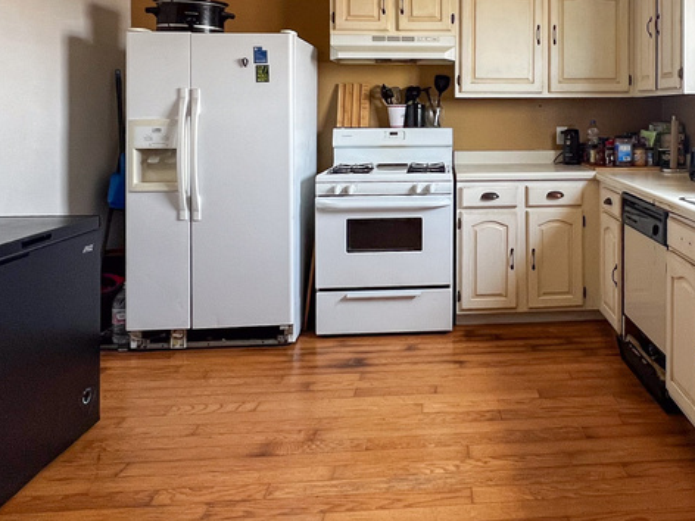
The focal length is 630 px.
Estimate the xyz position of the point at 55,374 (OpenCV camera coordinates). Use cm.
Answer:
(-95, 35, 258)

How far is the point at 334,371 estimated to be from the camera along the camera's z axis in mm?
3226

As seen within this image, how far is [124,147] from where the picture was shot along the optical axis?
363cm

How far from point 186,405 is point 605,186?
2.23 metres

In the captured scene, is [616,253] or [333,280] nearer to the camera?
[616,253]

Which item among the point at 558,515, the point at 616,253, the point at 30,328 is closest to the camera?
the point at 558,515

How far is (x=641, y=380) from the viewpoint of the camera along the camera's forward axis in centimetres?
272

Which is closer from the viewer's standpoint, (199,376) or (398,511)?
(398,511)

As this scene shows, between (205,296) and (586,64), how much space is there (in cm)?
258

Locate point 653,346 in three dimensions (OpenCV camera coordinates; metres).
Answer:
(1.33, 0.38, 2.59)

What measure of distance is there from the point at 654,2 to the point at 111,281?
3.44m

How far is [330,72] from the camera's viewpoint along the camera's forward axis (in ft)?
13.6

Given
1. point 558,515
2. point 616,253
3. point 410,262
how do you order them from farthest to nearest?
point 410,262 > point 616,253 > point 558,515

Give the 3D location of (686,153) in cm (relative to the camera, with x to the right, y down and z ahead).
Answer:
(203, -62, 336)

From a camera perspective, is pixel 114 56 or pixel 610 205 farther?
pixel 114 56

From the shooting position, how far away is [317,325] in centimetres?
371

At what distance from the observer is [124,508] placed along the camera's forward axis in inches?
91.3

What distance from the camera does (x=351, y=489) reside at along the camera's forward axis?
2246 millimetres

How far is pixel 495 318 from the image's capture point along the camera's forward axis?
3699 mm

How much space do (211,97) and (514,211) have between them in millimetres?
1724

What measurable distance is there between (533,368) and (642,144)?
168 cm

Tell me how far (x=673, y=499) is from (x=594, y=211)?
70.6 inches

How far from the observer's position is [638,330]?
2.81 meters
